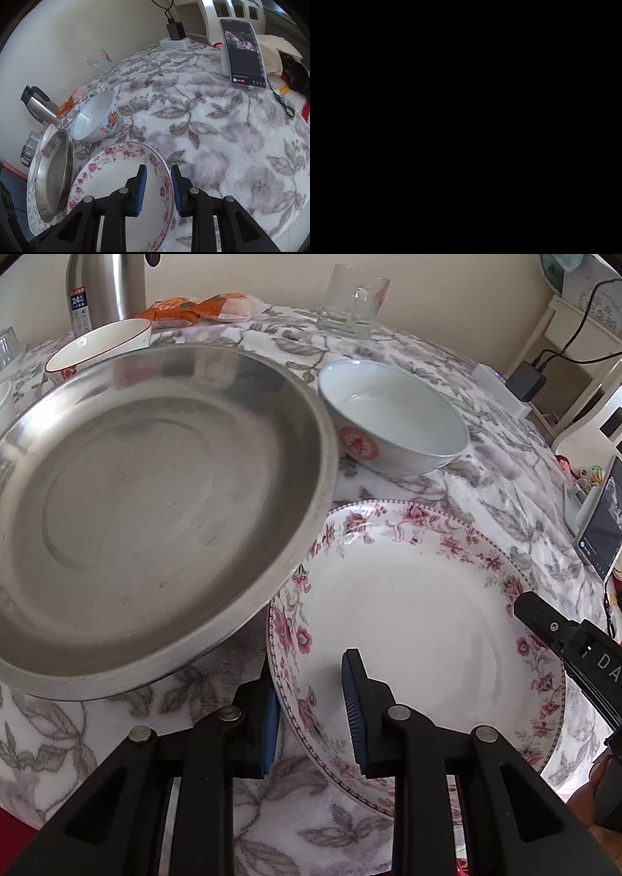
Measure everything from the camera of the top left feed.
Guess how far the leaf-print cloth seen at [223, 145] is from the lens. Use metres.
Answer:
~0.136 m
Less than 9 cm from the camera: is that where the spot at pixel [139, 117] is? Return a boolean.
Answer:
false
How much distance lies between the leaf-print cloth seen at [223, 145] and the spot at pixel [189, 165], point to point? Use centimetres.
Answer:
~5.1 cm
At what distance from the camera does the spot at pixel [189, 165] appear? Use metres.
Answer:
~0.143 m
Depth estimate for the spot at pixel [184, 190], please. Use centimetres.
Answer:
~7.7 cm
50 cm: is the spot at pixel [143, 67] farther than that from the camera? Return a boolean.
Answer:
false
